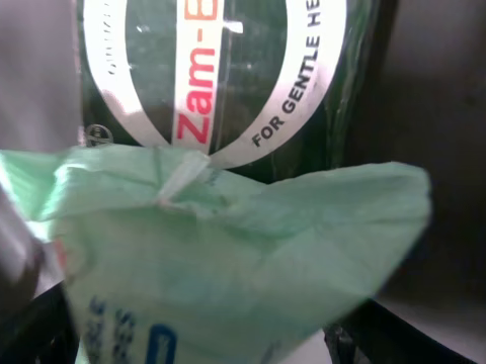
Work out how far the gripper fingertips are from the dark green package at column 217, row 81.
0.061 metres away.
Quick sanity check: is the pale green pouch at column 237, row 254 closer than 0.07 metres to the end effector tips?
Yes.
